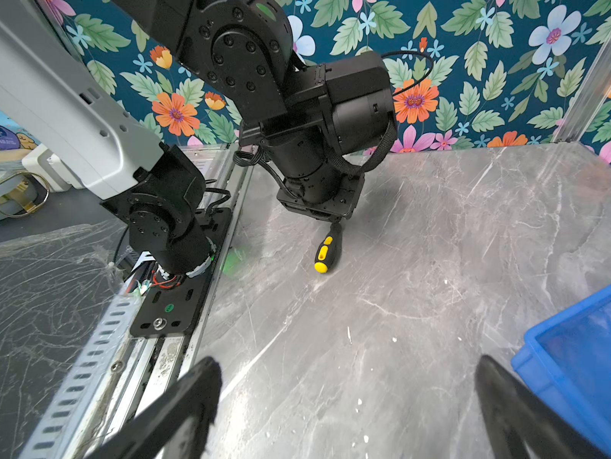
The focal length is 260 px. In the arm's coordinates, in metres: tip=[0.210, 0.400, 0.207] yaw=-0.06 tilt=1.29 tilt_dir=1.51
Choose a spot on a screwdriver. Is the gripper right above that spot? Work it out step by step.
Screwdriver: at (328, 251)
Going straight down, the gripper lands at: (339, 456)
Error right in the picture: about -0.014 m
Error up in the picture: about 0.201 m
Picture right, in the arm's axes = (cos(yaw), sin(yaw)) = (cos(-0.06), sin(-0.06)) = (0.998, -0.060)
Picture up, in the arm's axes = (-sin(yaw), cos(yaw)) = (0.060, 0.998)
Move = error right * picture right + error up * picture up = -0.014 * (0.998, -0.060) + 0.201 * (0.060, 0.998) = (-0.002, 0.201) m
New position = tip + move = (0.210, 0.400) + (-0.002, 0.201) = (0.208, 0.601) m
Distance to move = sqrt((-0.002)^2 + 0.201^2) = 0.201 m
Lined up (within 0.02 m)? 0.201 >= 0.02, so no
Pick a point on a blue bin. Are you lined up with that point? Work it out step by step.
Blue bin: at (603, 360)
Going straight down, the gripper lands at: (339, 456)
Error right in the picture: about 0.279 m
Error up in the picture: about 0.069 m
Picture right, in the arm's axes = (cos(yaw), sin(yaw)) = (cos(-0.06), sin(-0.06)) = (0.998, -0.060)
Picture up, in the arm's axes = (-sin(yaw), cos(yaw)) = (0.060, 0.998)
Move = error right * picture right + error up * picture up = 0.279 * (0.998, -0.060) + 0.069 * (0.060, 0.998) = (0.283, 0.052) m
New position = tip + move = (0.210, 0.400) + (0.283, 0.052) = (0.493, 0.452) m
Distance to move = sqrt(0.283^2 + 0.052^2) = 0.288 m
Lined up (within 0.02 m)? 0.288 >= 0.02, so no
